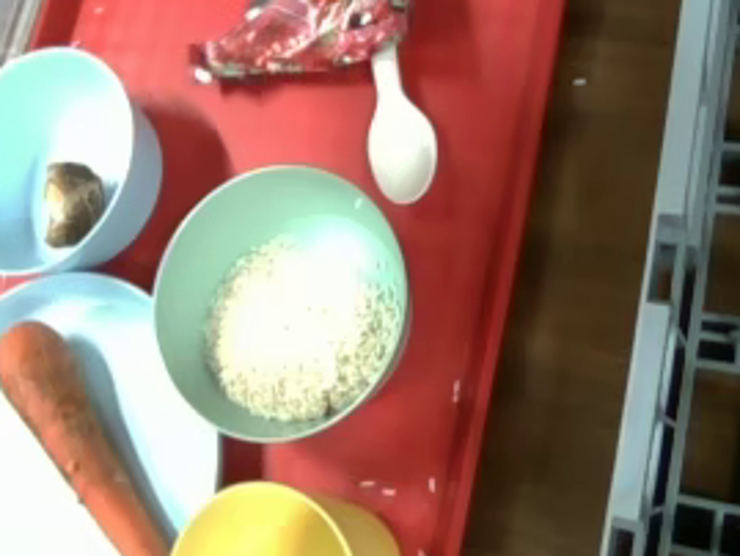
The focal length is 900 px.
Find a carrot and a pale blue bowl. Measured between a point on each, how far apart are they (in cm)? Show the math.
Carrot: pixel (37, 356), depth ~ 42.7 cm
Pale blue bowl: pixel (48, 114), depth ~ 46.9 cm
Difference in the image plane ~ 12.2 cm
Depth difference = 46.9 - 42.7 = 4.2 cm
Straight-line distance = sqrt(difference in the image plane**2 + depth difference**2) = sqrt(12.2**2 + 4.2**2) = 12.9 cm
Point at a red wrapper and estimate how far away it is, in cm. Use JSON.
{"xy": [328, 12], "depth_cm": 43.7}
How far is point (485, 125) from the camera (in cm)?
41.6
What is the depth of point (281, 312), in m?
0.411
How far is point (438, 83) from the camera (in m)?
0.430
